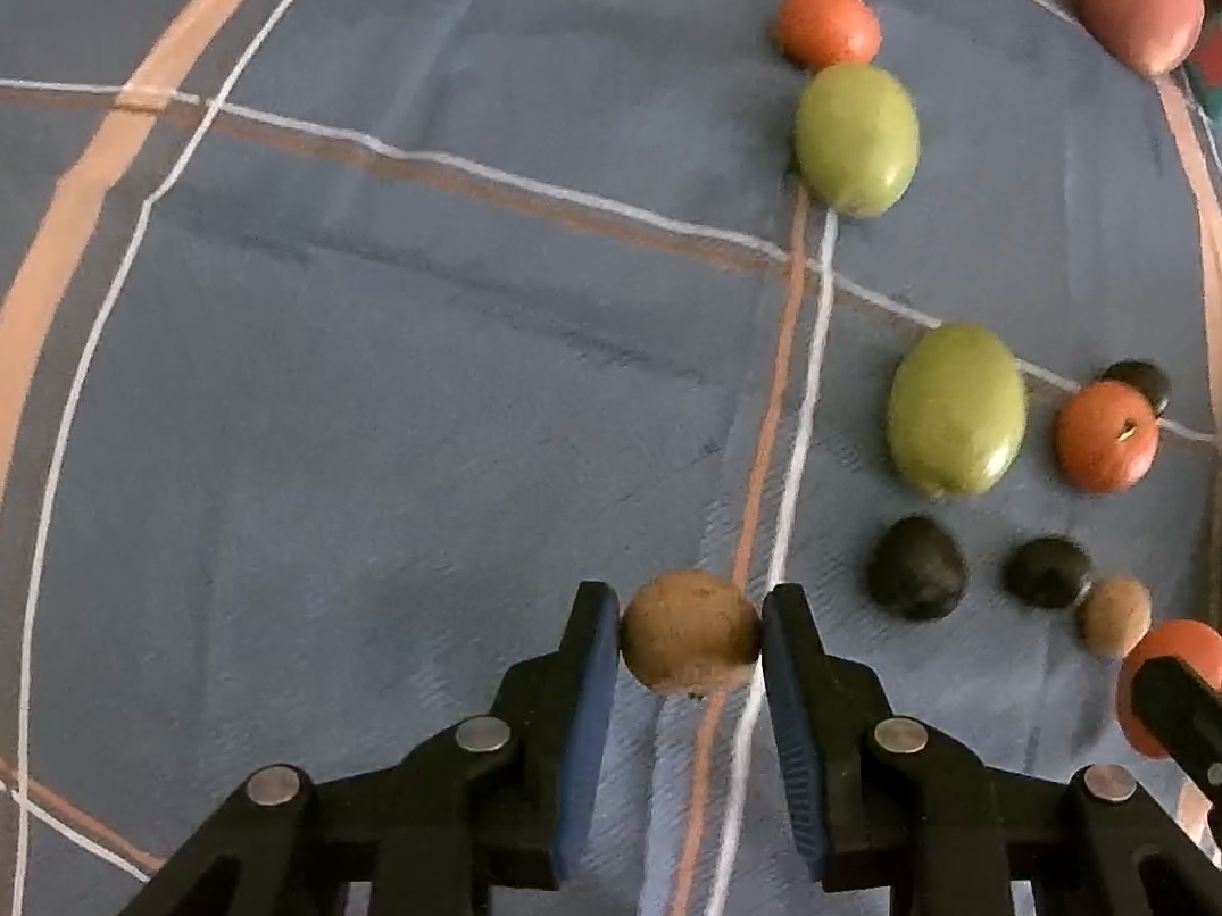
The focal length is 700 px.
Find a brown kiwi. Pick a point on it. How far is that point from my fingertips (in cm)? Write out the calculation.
Where the fingertips would meet: at (678, 597), depth ≈ 13.1 cm
Brown kiwi: at (690, 633), depth ≈ 11.2 cm
Forward = object depth - fingertip depth = 11.2 - 13.1 = -1.9 cm
Right of the fingertips ≈ 0.2 cm
Down from the fingertips ≈ 0.1 cm
Total distance = √(forward² + right² + down²) = √((-1.9)² + 0.2² + 0.1²) = 1.9 cm
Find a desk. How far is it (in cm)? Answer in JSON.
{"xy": [329, 324], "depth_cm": 16.4}
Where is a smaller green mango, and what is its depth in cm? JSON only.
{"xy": [857, 139], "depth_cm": 18.6}
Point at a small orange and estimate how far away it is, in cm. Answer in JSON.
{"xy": [826, 25], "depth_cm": 20.6}
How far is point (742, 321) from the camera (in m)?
0.193
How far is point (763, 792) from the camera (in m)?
0.161
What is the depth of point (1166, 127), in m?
0.285
